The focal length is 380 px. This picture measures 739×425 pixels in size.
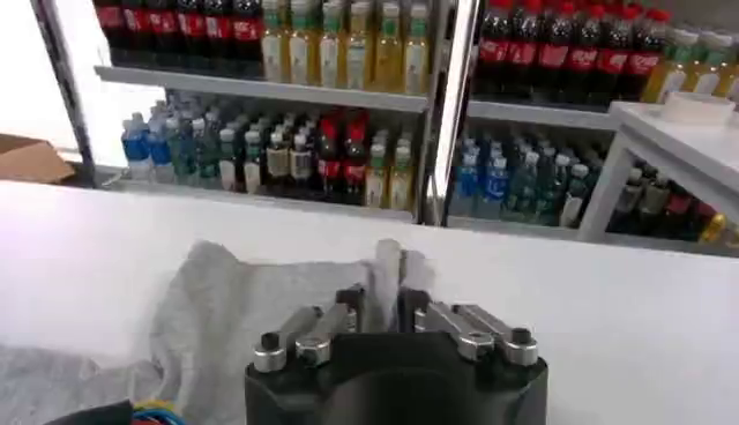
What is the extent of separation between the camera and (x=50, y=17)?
36.43 inches

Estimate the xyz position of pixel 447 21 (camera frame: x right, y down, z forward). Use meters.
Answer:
(0.155, -0.419, 0.803)

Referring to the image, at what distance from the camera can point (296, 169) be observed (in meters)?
0.957

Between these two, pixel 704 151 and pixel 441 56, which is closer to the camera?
pixel 704 151

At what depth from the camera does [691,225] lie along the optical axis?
0.981 metres

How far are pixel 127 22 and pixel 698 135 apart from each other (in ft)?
3.762

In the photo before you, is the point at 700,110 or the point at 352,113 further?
the point at 352,113

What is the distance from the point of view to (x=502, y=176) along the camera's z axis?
92.2 cm

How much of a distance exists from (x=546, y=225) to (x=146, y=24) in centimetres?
105.8

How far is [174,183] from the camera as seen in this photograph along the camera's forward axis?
3.380ft

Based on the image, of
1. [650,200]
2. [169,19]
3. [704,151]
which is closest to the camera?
[704,151]

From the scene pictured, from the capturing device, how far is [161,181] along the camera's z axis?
40.45 inches

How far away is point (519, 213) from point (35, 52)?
6.980ft

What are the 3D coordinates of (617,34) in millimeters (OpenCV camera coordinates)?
(498, -380, 774)

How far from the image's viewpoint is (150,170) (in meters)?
1.014

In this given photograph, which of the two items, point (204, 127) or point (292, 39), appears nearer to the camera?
point (292, 39)

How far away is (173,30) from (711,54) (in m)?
1.133

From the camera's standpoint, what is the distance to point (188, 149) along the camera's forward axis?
991 mm

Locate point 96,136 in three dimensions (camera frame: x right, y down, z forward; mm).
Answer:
(-826, -246, 1125)

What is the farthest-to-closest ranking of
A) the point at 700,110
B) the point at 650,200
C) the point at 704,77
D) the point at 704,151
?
the point at 650,200 > the point at 704,77 > the point at 700,110 > the point at 704,151

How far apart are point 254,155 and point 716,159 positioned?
2.946 ft

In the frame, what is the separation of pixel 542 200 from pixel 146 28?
1.016 metres

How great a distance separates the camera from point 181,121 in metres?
1.017
